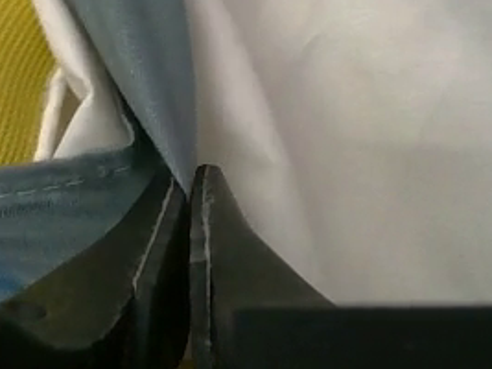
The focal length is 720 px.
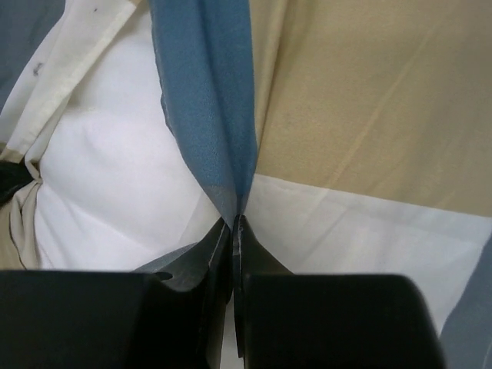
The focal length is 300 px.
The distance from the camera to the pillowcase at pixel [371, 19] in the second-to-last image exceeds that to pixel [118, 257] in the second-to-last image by 105 millimetres.
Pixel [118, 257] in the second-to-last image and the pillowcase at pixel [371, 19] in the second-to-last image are 129 millimetres apart.
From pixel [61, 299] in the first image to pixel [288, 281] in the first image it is 26 millimetres.
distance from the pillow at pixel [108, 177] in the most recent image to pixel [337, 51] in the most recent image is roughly 180 millimetres
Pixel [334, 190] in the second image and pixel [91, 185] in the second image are 171 millimetres apart.
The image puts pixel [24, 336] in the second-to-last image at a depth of 40 millimetres.
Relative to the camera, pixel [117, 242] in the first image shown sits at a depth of 100 millimetres.
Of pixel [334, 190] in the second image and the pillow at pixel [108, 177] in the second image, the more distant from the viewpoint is the pillow at pixel [108, 177] in the second image.
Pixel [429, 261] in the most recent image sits 168 millimetres from the camera.
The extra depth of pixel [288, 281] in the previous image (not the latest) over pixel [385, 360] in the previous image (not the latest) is 55 millimetres.
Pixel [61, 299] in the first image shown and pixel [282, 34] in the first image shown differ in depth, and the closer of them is pixel [61, 299] in the first image shown.
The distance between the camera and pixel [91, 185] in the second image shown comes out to 219 millimetres.
